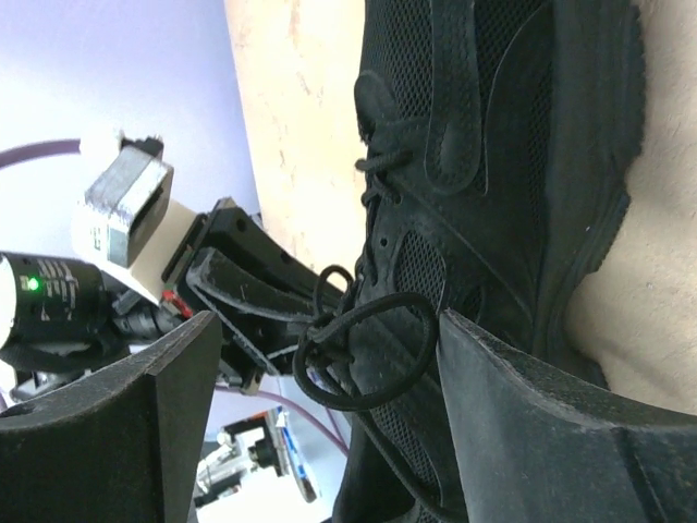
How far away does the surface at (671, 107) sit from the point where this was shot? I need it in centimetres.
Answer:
14.4 centimetres
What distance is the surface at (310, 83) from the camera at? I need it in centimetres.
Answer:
41.0 centimetres
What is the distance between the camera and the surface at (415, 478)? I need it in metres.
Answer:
0.176 metres
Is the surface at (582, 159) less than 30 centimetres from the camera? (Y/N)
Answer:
Y
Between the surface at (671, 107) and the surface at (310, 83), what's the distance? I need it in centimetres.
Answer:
31.6 centimetres
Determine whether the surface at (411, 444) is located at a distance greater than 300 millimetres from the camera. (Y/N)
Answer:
N
